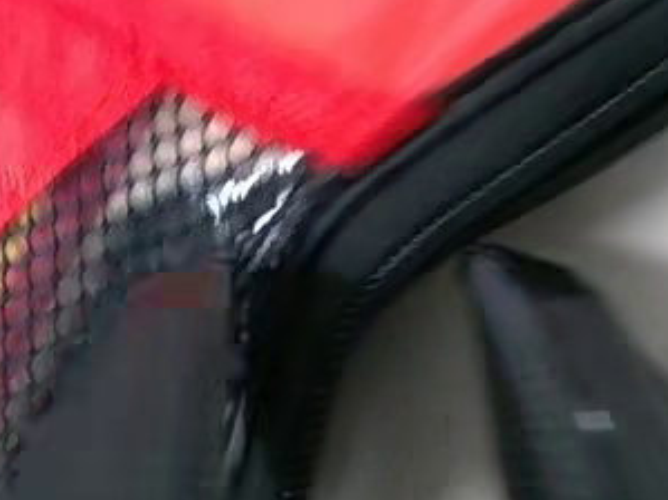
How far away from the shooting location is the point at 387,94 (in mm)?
95

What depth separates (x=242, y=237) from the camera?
10.0 cm

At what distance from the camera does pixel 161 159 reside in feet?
0.350

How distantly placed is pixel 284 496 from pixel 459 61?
2.16 inches

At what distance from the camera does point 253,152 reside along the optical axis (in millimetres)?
102

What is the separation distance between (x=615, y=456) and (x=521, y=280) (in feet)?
0.070

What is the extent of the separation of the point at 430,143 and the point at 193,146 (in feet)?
0.097

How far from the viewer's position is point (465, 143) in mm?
93

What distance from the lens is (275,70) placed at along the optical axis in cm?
10.2

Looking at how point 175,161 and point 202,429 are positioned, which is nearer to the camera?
point 202,429

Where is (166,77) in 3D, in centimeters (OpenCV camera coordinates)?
(-2.1, -2.2, 10.8)

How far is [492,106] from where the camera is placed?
0.300 feet

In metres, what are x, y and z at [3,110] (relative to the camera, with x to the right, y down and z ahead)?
(-0.046, -0.019, 0.119)

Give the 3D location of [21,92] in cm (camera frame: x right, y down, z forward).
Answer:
(-4.3, -2.2, 11.8)

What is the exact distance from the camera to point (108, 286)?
0.352 feet

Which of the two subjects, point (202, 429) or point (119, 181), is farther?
point (119, 181)

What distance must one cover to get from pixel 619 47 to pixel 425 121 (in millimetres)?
21

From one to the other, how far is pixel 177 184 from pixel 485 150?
37 millimetres

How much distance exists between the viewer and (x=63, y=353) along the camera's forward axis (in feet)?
0.356
